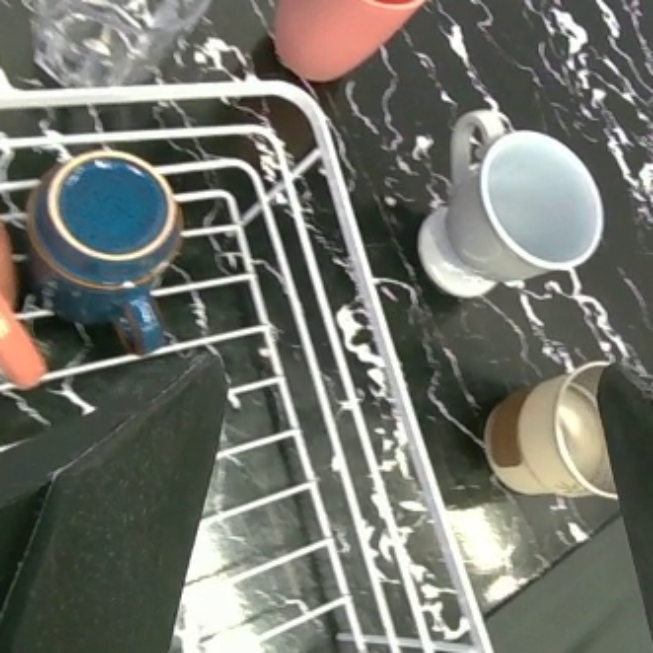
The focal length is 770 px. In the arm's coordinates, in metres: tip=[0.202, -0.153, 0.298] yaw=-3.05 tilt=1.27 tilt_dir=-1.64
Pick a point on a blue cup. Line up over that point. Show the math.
Blue cup: pixel (105, 216)
Going straight down, the gripper lands at: (146, 485)
Error right in the picture: about -0.046 m
Error up in the picture: about 0.099 m
Picture right, in the arm's axes = (cos(yaw), sin(yaw)) = (cos(-3.05), sin(-3.05)) = (-0.996, -0.091)
Picture up, in the arm's axes = (-sin(yaw), cos(yaw)) = (0.091, -0.996)
Move = error right * picture right + error up * picture up = -0.046 * (-0.996, -0.091) + 0.099 * (0.091, -0.996) = (0.055, -0.094) m
Goal = tip + move = (0.202, -0.153) + (0.055, -0.094) = (0.257, -0.247) m
Distance to move = sqrt(0.055^2 + (-0.094)^2) = 0.109 m
Lined up already (within 0.02 m)? 0.109 >= 0.02, so no
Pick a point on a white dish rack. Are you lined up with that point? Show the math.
White dish rack: pixel (328, 618)
Going straight down, the gripper lands at: (146, 485)
Error right in the picture: about 0.104 m
Error up in the picture: about -0.064 m
Picture right, in the arm's axes = (cos(yaw), sin(yaw)) = (cos(-3.05), sin(-3.05)) = (-0.996, -0.091)
Picture up, in the arm's axes = (-sin(yaw), cos(yaw)) = (0.091, -0.996)
Move = error right * picture right + error up * picture up = 0.104 * (-0.996, -0.091) + (-0.064) * (0.091, -0.996) = (-0.109, 0.054) m
Goal = tip + move = (0.202, -0.153) + (-0.109, 0.054) = (0.093, -0.099) m
Distance to move = sqrt((-0.109)^2 + 0.054^2) = 0.122 m
Lined up (within 0.02 m)? 0.122 >= 0.02, so no
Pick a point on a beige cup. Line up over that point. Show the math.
Beige cup: pixel (543, 436)
Going straight down, the gripper lands at: (146, 485)
Error right in the picture: about 0.202 m
Error up in the picture: about 0.033 m
Picture right, in the arm's axes = (cos(yaw), sin(yaw)) = (cos(-3.05), sin(-3.05)) = (-0.996, -0.091)
Picture up, in the arm's axes = (-sin(yaw), cos(yaw)) = (0.091, -0.996)
Move = error right * picture right + error up * picture up = 0.202 * (-0.996, -0.091) + 0.033 * (0.091, -0.996) = (-0.198, -0.051) m
Goal = tip + move = (0.202, -0.153) + (-0.198, -0.051) = (0.004, -0.204) m
Distance to move = sqrt((-0.198)^2 + (-0.051)^2) = 0.204 m
Lined up already (within 0.02 m)? 0.204 >= 0.02, so no
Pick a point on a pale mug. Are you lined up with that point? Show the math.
Pale mug: pixel (521, 216)
Going straight down, the gripper lands at: (146, 485)
Error right in the picture: about 0.200 m
Error up in the picture: about 0.174 m
Picture right, in the arm's axes = (cos(yaw), sin(yaw)) = (cos(-3.05), sin(-3.05)) = (-0.996, -0.091)
Picture up, in the arm's axes = (-sin(yaw), cos(yaw)) = (0.091, -0.996)
Move = error right * picture right + error up * picture up = 0.200 * (-0.996, -0.091) + 0.174 * (0.091, -0.996) = (-0.183, -0.192) m
Goal = tip + move = (0.202, -0.153) + (-0.183, -0.192) = (0.019, -0.345) m
Distance to move = sqrt((-0.183)^2 + (-0.192)^2) = 0.265 m
Lined up (within 0.02 m)? 0.265 >= 0.02, so no
